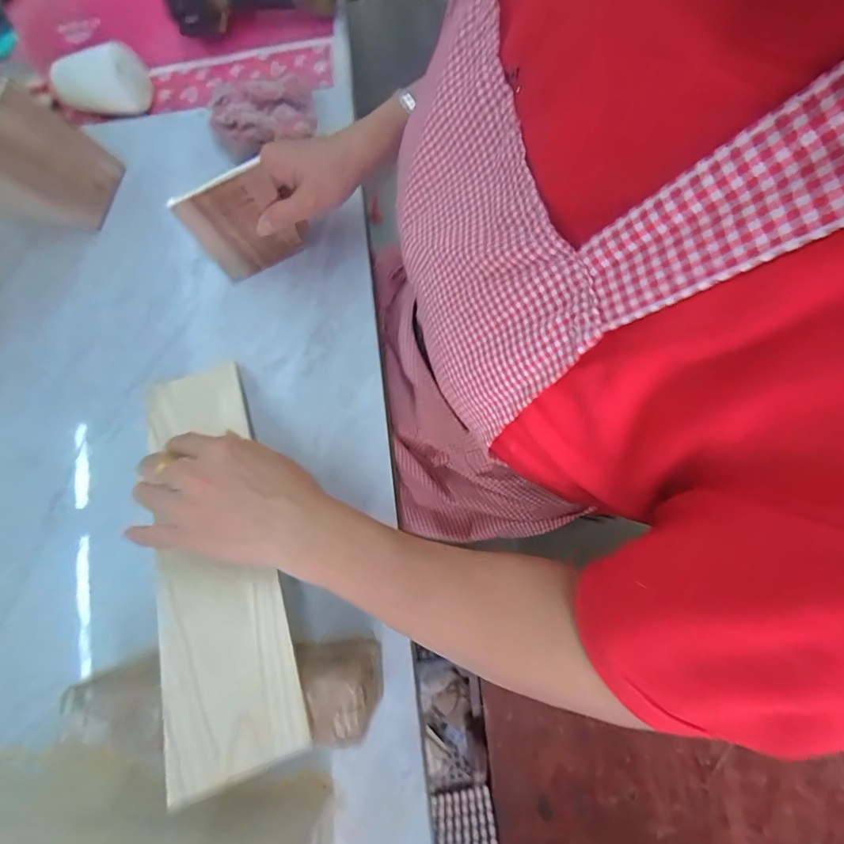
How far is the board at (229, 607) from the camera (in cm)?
35.3
